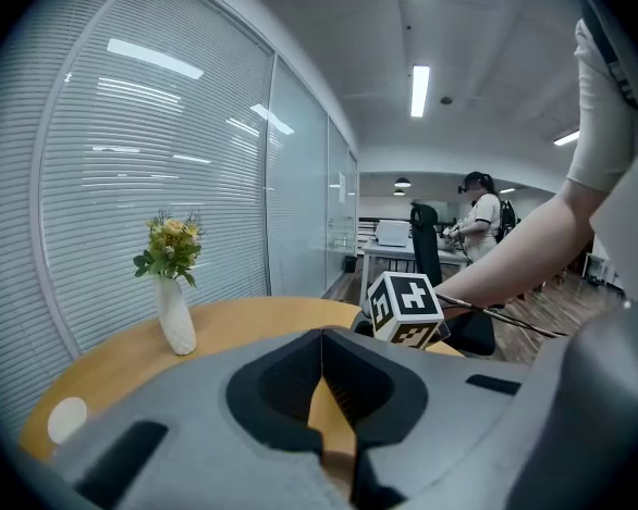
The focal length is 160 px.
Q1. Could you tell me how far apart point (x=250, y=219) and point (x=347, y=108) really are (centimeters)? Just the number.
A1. 289.2

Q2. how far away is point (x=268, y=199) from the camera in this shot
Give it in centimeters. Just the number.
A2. 101.7

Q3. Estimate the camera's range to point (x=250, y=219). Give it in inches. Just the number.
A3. 36.1

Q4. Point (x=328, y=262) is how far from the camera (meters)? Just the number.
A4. 2.169

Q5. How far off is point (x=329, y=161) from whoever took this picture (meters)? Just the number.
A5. 1.874

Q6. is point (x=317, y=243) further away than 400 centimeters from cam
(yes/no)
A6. no

